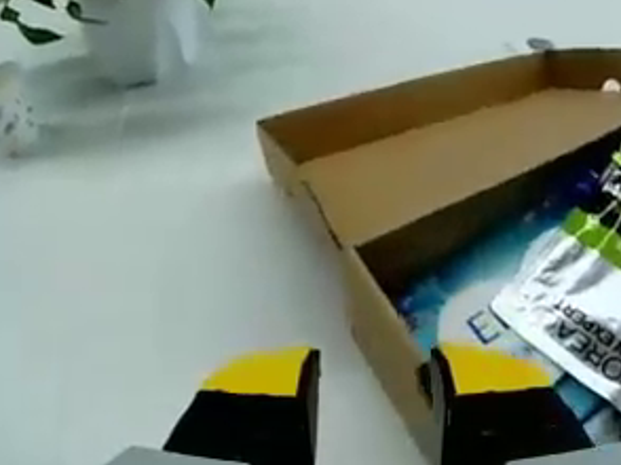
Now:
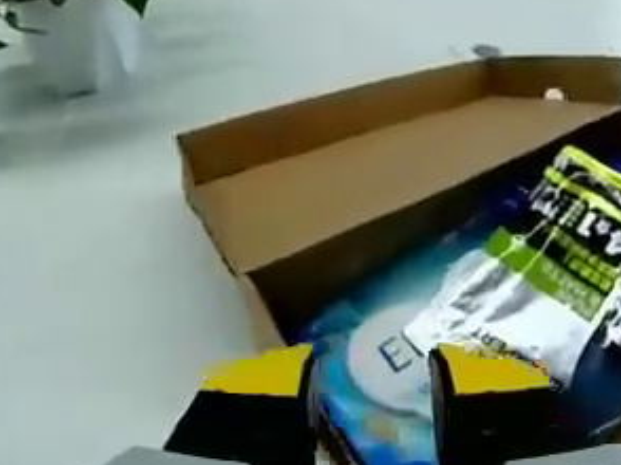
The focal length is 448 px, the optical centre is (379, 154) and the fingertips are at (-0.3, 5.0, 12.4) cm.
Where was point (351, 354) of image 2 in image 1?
[441, 328]
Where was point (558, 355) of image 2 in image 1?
out of view
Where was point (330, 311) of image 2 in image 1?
[419, 288]
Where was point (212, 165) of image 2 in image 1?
[300, 148]
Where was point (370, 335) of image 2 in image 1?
[458, 310]
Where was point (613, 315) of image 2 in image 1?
out of view
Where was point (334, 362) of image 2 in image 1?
[424, 337]
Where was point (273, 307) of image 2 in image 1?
[379, 280]
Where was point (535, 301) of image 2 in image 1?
[609, 275]
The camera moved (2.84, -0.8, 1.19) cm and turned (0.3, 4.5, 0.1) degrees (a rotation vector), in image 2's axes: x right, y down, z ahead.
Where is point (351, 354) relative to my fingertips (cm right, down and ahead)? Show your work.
Match in image 1: (441, 328)
Lens distortion: too large to triangulate
Estimated depth ≈ 20.8 cm
Right of the camera ≈ -1.4 cm
Down from the camera ≈ 10.0 cm
Offset = (right, down, depth) − fingertips = (-1.4, 10.0, 20.8) − (-0.3, 5.0, 12.4) = (-1.1, 5.0, 8.4) cm
Between the fingers? no
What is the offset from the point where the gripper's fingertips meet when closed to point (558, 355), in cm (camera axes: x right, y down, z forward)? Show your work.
Match in image 1: out of view, so can't triangulate
Estimated depth ≈ 19.0 cm
Right of the camera ≈ 8.7 cm
Down from the camera ≈ 9.8 cm
Offset = (right, down, depth) − fingertips = (8.7, 9.8, 19.0) − (-0.3, 5.0, 12.4) = (9.0, 4.8, 6.6) cm
Between the fingers? no
